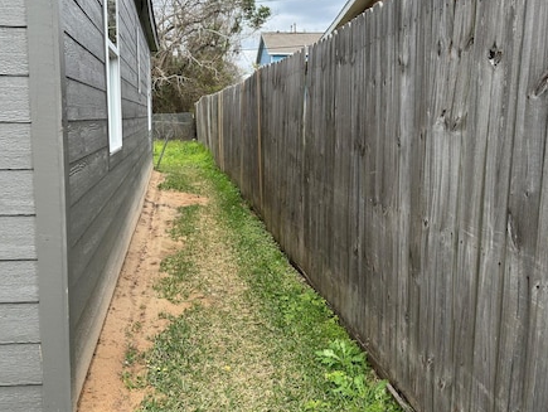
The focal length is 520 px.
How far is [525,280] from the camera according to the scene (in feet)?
5.34

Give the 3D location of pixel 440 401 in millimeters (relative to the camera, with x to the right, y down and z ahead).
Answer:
(682, 804, 2209)

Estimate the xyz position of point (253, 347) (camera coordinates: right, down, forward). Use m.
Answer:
(-0.13, 0.91, 3.37)

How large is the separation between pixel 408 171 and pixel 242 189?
6.89m

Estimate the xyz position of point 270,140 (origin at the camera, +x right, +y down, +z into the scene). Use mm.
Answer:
(-52, -797, 6309)

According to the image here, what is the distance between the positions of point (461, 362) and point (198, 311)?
234 centimetres

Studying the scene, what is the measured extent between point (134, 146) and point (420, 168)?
16.3ft

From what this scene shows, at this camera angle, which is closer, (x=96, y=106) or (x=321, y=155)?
(x=96, y=106)

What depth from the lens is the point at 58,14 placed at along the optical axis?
2039mm

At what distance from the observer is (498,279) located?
5.83 feet

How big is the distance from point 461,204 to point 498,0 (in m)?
0.71

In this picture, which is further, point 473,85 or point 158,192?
point 158,192

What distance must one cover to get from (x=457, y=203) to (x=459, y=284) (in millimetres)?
306

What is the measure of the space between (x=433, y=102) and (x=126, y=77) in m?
4.41

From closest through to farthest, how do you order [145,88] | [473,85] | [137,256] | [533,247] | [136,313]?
[533,247] → [473,85] → [136,313] → [137,256] → [145,88]

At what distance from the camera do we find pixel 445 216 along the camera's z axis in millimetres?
2124

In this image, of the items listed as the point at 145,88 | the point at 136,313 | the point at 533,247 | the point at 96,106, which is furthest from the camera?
the point at 145,88

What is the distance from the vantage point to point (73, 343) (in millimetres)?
2376

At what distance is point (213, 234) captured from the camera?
6495mm

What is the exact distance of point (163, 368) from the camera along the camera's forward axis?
120 inches

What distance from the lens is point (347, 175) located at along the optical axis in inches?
135

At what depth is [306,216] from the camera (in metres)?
4.54

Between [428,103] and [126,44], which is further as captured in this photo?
[126,44]
